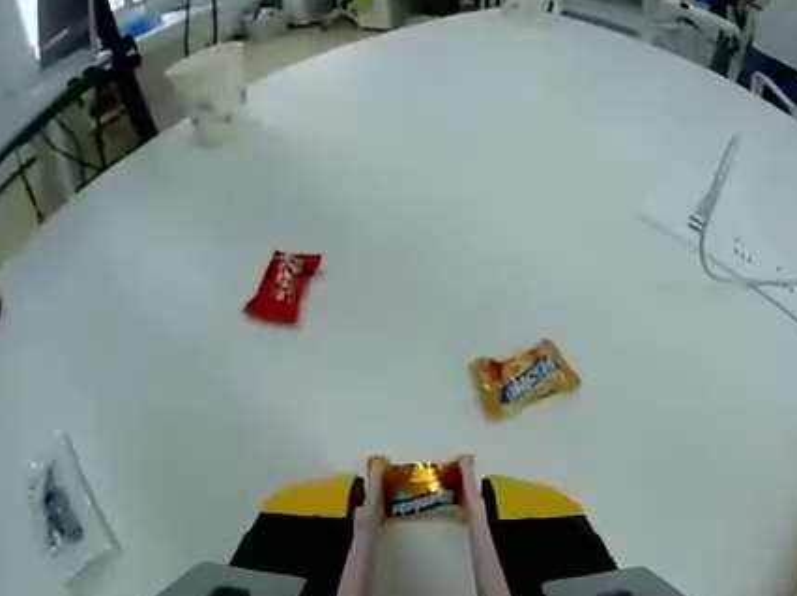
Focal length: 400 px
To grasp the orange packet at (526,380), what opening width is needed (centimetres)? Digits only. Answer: 2.3
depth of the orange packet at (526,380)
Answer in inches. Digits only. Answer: 6.3
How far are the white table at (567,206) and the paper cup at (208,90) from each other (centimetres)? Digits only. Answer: 30.1
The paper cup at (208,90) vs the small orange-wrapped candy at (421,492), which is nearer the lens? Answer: small orange-wrapped candy
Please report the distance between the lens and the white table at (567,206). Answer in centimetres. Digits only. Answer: 24.1
